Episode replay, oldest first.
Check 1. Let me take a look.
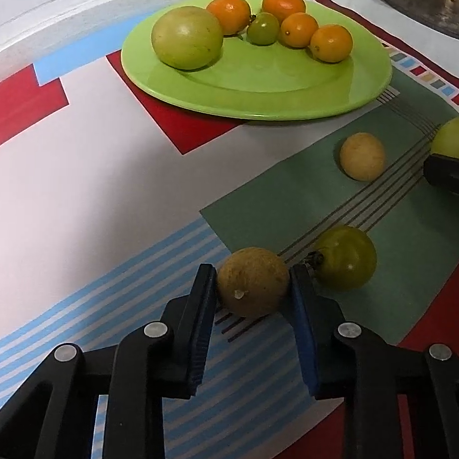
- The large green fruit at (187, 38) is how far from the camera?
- 0.182 m.
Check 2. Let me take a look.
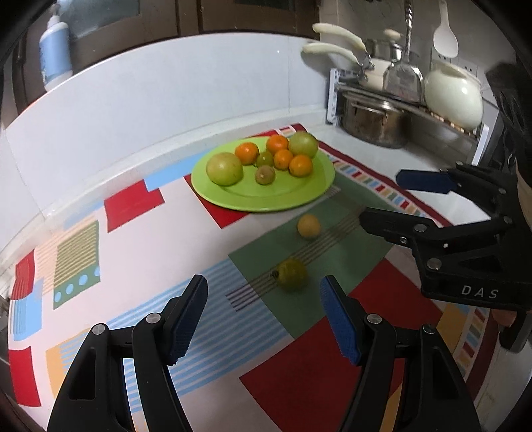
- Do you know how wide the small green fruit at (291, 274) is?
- 0.029 m.
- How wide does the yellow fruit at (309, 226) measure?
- 0.026 m.
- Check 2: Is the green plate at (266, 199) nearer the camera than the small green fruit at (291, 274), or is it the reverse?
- The small green fruit.
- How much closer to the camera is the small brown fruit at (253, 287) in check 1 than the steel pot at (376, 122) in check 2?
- 0.269 m.
